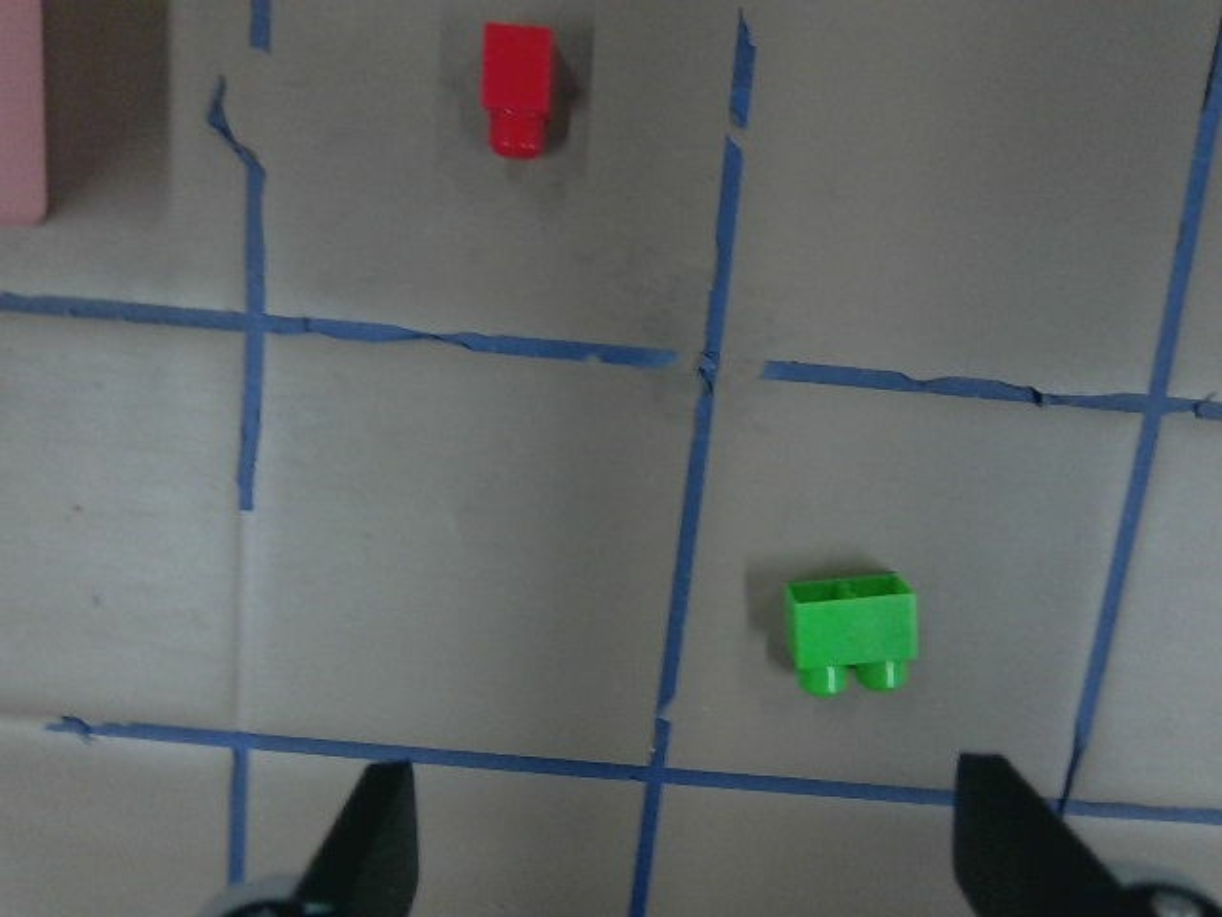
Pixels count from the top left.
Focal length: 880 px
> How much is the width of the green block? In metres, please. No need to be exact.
0.07m
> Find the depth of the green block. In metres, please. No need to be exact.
0.46m
